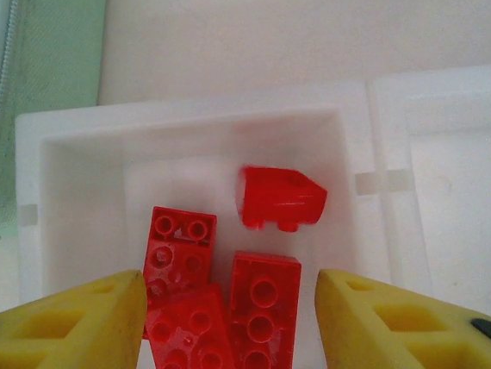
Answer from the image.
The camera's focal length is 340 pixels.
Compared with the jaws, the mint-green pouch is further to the left in the image.
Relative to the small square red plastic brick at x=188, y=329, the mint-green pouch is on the left in the image.
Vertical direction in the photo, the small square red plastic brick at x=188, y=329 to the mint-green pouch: up.
